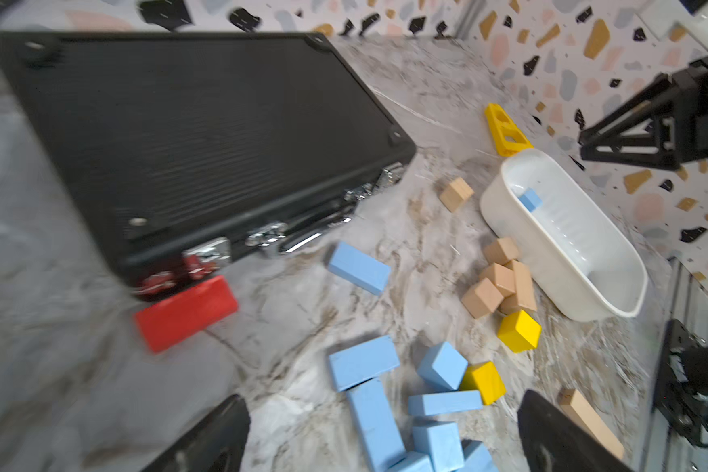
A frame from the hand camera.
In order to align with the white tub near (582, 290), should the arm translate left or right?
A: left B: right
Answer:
B: right
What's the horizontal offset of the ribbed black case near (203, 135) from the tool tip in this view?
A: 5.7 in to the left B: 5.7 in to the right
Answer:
A: 5.7 in to the left
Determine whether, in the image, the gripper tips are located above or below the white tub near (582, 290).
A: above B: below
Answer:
B: below
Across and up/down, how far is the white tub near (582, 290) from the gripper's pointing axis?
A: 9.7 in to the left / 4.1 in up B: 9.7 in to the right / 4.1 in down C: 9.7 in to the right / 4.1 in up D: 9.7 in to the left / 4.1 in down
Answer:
B: 9.7 in to the right / 4.1 in down
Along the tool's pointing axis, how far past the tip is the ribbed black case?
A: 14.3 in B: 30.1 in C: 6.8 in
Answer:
C: 6.8 in
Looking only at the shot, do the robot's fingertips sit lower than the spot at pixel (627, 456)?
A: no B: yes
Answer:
A: no
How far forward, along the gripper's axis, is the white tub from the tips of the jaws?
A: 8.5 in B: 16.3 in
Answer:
A: 8.5 in
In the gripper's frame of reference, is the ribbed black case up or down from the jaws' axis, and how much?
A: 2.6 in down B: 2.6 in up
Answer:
B: 2.6 in up
